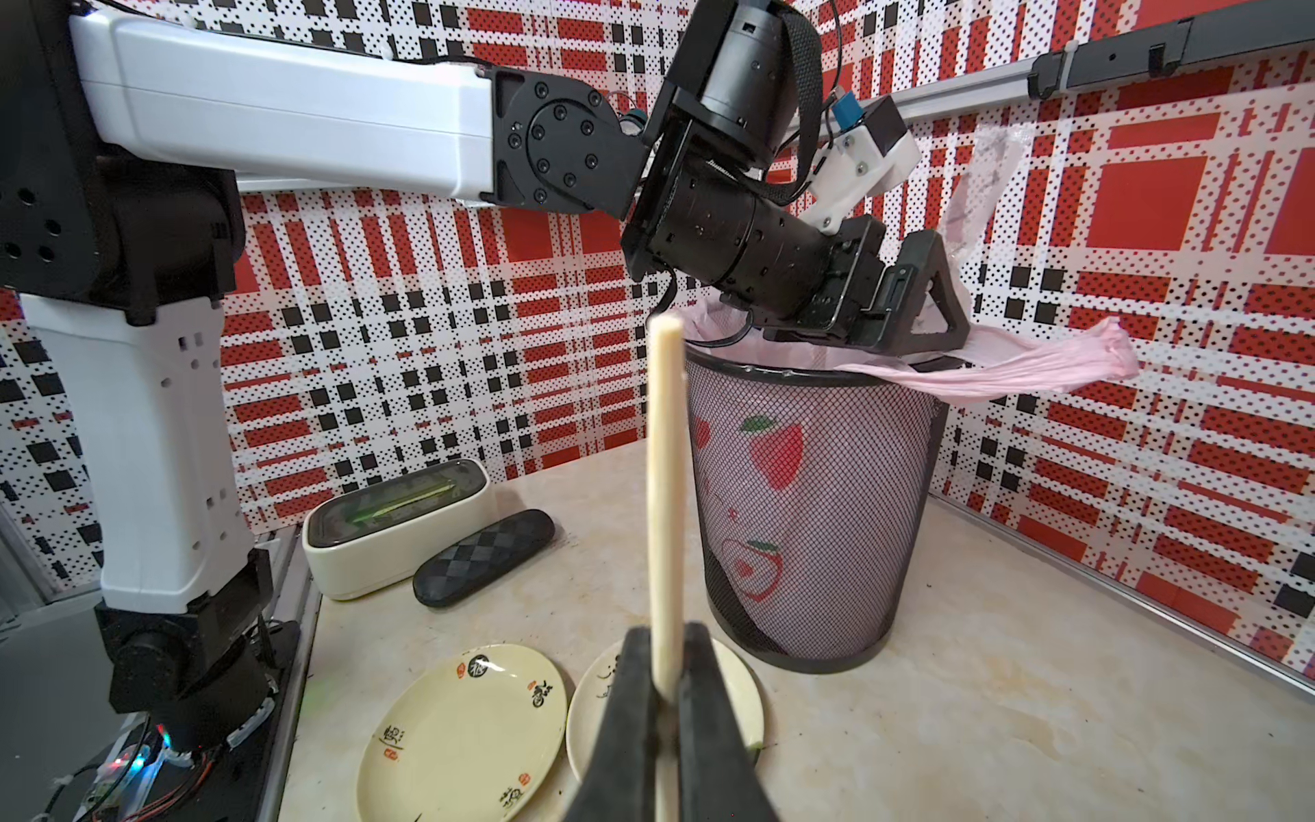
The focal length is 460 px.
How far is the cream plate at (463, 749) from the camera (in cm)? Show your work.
Physical size ≈ 15.1 cm
Opposite edges: (374, 733), (563, 733)
Size in pixels = 563 - 374 = 189 px
Depth = focal length × physical size / size in pixels = 460 × 15.1 / 189 = 36.8 cm
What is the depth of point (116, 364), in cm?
26.2
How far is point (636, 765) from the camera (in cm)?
6.5
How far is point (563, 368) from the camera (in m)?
0.77
